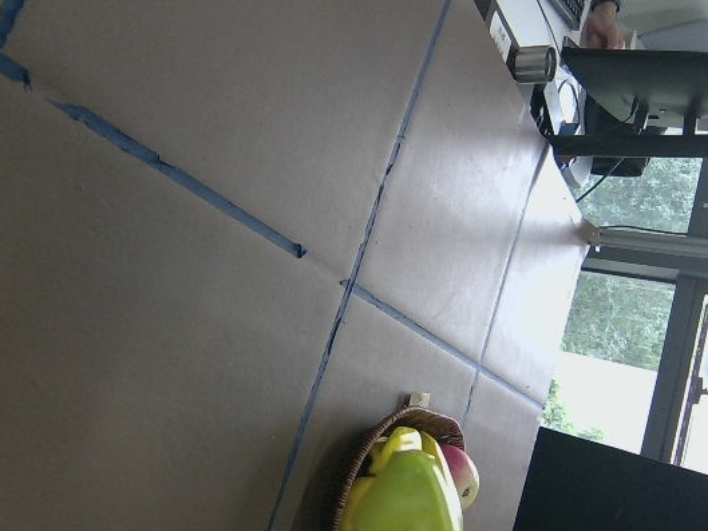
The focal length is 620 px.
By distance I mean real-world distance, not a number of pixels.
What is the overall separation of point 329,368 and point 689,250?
1005 millimetres

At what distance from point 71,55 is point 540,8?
107.9cm

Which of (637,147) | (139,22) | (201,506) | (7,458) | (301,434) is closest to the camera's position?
(7,458)

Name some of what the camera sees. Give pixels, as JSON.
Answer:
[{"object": "held banana", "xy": [403, 519]}]

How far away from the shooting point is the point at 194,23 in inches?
17.31

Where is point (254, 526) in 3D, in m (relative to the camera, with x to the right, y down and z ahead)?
(-0.092, 0.243, 0.577)

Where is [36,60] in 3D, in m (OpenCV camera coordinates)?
(-0.182, -0.118, 0.353)

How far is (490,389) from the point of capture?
3.359 feet

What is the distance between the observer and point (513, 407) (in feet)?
3.709

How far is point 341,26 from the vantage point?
57.4cm

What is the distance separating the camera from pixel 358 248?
650mm

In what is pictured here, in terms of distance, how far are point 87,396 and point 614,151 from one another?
1.047 metres

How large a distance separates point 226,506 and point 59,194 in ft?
1.018

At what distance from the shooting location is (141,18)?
0.404m

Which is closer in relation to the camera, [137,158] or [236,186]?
[137,158]

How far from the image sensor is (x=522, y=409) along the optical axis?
3.859 feet

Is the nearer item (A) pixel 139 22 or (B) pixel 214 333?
(A) pixel 139 22

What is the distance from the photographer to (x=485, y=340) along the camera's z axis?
971 mm
